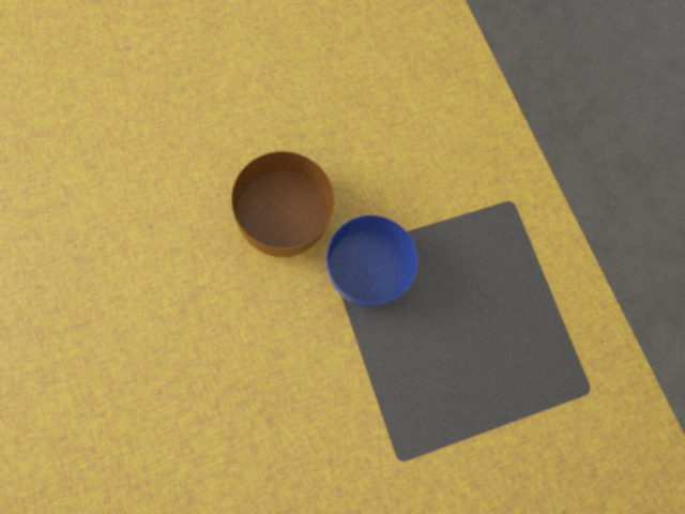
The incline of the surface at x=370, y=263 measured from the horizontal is 0°.
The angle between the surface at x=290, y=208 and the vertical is 90°.
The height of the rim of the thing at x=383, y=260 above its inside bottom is 4.6 cm.
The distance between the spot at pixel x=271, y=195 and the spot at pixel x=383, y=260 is 16.9 cm.
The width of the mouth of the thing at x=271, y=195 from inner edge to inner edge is 12.4 cm.
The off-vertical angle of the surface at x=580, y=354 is 86°.
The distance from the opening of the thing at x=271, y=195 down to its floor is 5.3 cm.
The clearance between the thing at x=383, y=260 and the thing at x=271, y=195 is 1.2 cm.
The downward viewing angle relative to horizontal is 74°.
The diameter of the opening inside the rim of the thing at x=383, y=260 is 11.0 cm.
